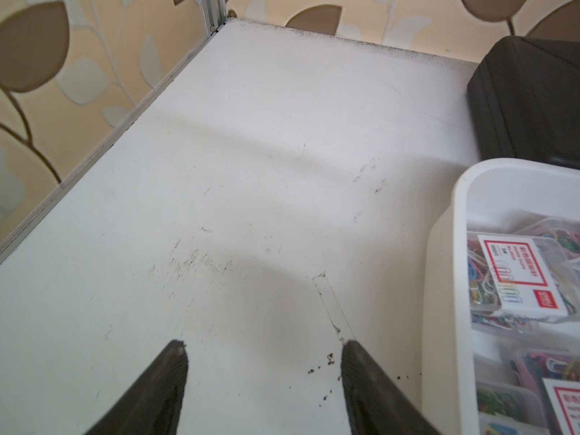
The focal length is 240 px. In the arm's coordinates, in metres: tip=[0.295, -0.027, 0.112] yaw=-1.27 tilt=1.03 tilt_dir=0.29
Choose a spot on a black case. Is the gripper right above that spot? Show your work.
Black case: pixel (538, 94)
Going straight down, the gripper lands at: (263, 367)
Offset right in the picture ≈ 0.257 m
Offset up in the picture ≈ 0.204 m
Picture right, in the arm's axes = (cos(yaw), sin(yaw)) = (cos(-1.27), sin(-1.27)) = (0.296, -0.955)
Picture up, in the arm's axes = (-sin(yaw), cos(yaw)) = (0.955, 0.296)
Move = offset right * picture right + offset up * picture up = 0.257 * (0.296, -0.955) + 0.204 * (0.955, 0.296) = (0.271, -0.185) m
New position = tip + move = (0.295, -0.027) + (0.271, -0.185) = (0.566, -0.212) m
Distance to move = sqrt(0.271^2 + (-0.185)^2) = 0.328 m
Lined up (within 0.02 m)? 0.328 >= 0.02, so no
